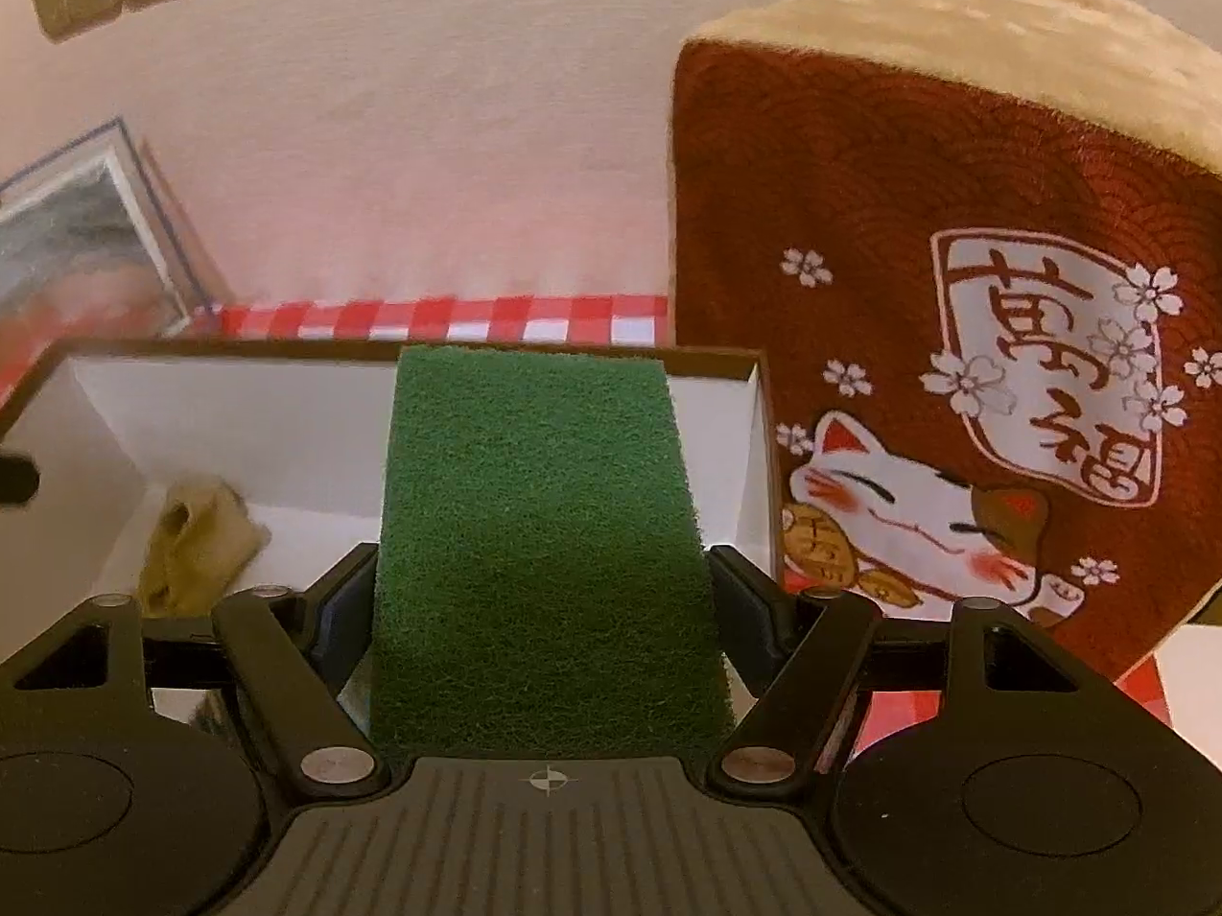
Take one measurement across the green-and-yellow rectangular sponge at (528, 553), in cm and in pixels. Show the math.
True size ≈ 5.8 cm
Opposite edges: (379, 550), (703, 558)
Size in pixels = √((703 − 379)² + (558 − 550)²) = 324 px
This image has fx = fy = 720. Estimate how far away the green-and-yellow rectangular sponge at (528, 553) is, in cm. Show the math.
Distance = focal length × true size / size in pixels = 720 × 5.8 / 324 = 12.9 cm
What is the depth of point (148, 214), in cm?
43.9
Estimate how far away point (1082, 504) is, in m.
0.180
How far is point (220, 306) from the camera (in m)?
0.531
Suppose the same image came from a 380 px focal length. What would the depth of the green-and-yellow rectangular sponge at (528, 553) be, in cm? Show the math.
Distance = focal length × true size / size in pixels = 380 × 5.8 / 324 = 6.8 cm
